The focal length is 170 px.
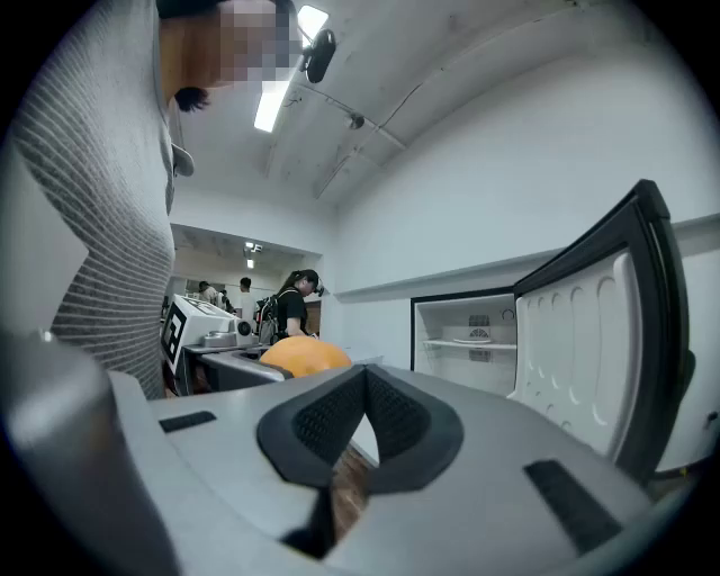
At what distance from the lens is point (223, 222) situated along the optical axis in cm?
200.4

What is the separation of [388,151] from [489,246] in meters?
1.915

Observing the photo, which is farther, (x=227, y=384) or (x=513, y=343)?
(x=513, y=343)

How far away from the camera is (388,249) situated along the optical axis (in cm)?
191.6

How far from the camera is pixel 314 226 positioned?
9.374 feet

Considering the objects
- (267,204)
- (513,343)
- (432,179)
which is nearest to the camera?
(513,343)

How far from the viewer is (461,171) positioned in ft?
4.124

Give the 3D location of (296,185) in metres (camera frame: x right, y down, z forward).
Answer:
(-1.195, -1.786, 2.739)

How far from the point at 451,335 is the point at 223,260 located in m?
6.051

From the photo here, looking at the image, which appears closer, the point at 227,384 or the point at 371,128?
the point at 227,384

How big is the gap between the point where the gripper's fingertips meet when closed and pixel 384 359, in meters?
1.813

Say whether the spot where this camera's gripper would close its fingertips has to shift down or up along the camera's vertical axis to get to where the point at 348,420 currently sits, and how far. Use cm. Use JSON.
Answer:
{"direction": "down", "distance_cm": 2.7}

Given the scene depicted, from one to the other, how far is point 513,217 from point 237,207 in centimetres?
327.9

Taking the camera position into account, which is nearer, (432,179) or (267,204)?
(432,179)

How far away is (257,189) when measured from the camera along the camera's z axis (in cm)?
232.2

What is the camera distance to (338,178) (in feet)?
8.343

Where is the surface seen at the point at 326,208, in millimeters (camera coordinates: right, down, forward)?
(-670, -1416, 3050)

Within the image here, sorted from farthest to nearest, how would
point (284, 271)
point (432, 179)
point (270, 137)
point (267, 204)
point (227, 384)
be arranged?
point (284, 271)
point (267, 204)
point (270, 137)
point (432, 179)
point (227, 384)

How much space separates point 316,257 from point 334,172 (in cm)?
147.0

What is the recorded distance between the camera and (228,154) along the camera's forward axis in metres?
1.946

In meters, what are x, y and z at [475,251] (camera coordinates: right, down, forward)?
(0.873, -0.243, 1.160)

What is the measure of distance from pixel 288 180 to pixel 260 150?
2.383ft

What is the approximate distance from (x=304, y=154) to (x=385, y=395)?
120.53 inches

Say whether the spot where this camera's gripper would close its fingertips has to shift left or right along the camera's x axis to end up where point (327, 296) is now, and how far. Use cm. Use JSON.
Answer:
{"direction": "left", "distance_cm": 55.8}

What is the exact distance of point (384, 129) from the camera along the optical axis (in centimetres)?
164.2

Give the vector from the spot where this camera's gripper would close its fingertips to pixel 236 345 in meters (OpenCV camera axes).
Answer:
(-0.133, 0.017, 0.052)

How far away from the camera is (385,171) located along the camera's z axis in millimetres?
2166
